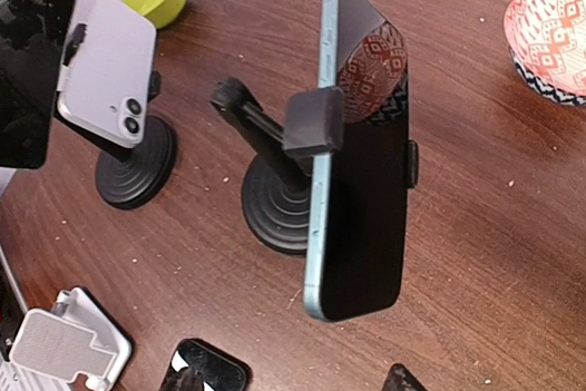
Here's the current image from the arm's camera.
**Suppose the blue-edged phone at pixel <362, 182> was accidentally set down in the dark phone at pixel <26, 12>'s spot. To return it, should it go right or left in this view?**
right

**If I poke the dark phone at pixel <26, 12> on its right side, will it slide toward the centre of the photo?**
no

